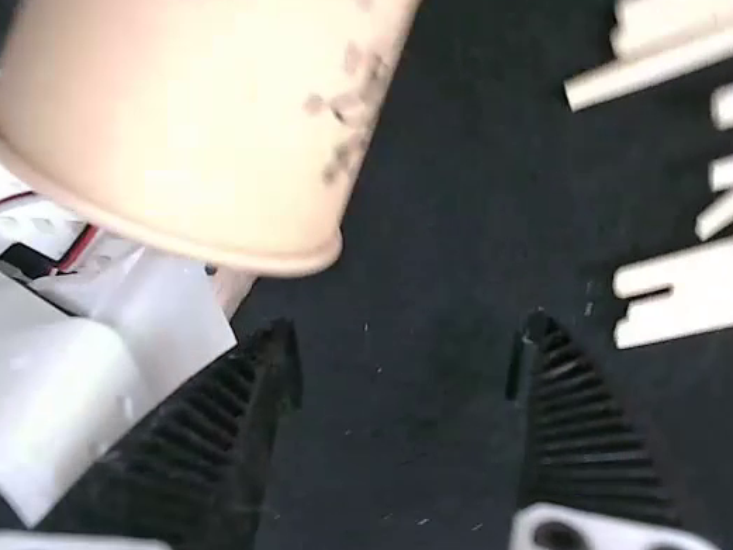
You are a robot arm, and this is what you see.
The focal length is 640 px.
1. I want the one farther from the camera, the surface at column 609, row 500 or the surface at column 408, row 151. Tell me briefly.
The surface at column 408, row 151 is the farther one.
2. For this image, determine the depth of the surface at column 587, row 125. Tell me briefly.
It's 6.2 inches away.
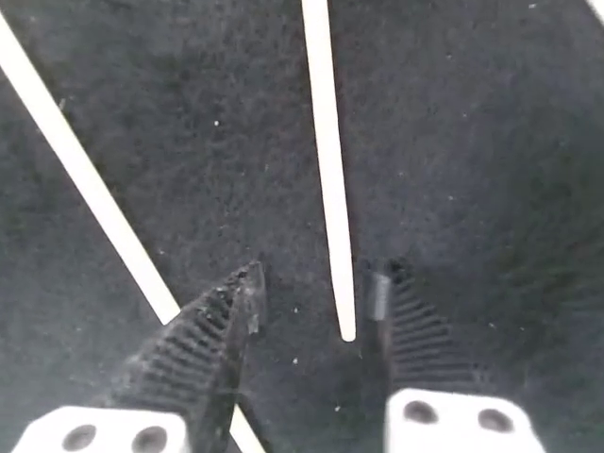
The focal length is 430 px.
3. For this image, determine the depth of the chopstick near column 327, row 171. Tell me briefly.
It's 4.5 inches away.
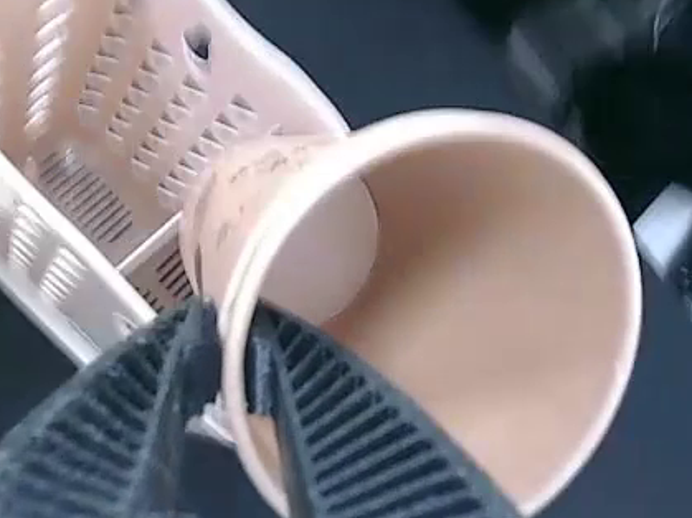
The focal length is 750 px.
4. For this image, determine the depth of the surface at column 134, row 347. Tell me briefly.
It's 4.4 inches away.
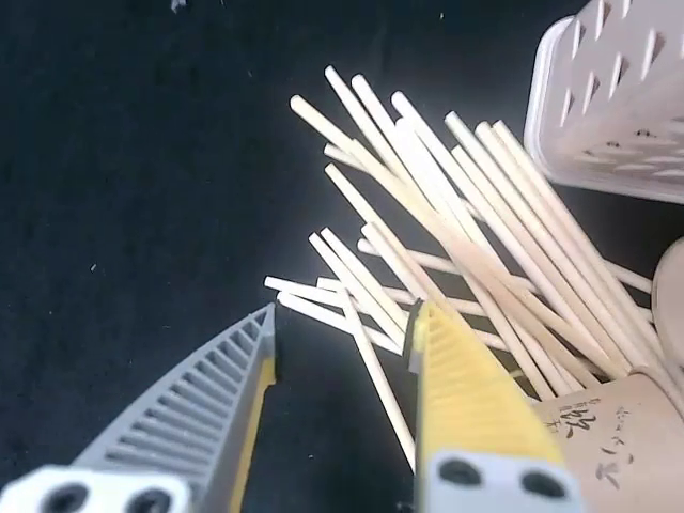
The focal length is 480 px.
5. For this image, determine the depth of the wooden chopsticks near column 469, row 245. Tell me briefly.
It's 7.8 inches away.
